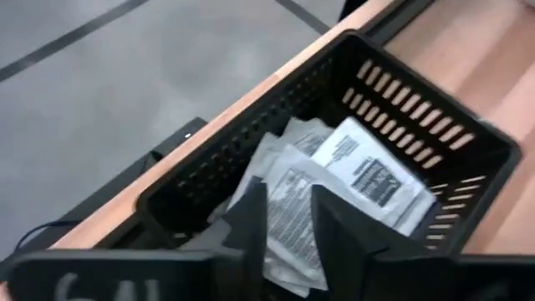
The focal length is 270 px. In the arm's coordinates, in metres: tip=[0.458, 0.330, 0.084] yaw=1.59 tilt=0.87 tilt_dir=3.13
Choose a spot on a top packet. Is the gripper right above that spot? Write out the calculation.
Top packet: pixel (292, 201)
Spot straight below the gripper: (293, 203)
Error right in the picture ≈ 0.000 m
Error up in the picture ≈ 0.001 m
Picture right, in the arm's axes = (cos(yaw), sin(yaw)) = (cos(1.59), sin(1.59)) = (-0.019, 1.000)
Picture up, in the arm's axes = (-sin(yaw), cos(yaw)) = (-1.000, -0.019)
Move = error right × picture right + error up × picture up = 0.000 × (-0.019, 1.000) + 0.001 × (-1.000, -0.019) = (-0.001, 0.000) m
Goal = tip + move = (0.458, 0.330) + (-0.001, 0.000) = (0.457, 0.330) m
Length of the move = √((-0.001)² + 0.000²) = 0.001 m
Lined up (within 0.02 m)? 0.001 < 0.02, so yes
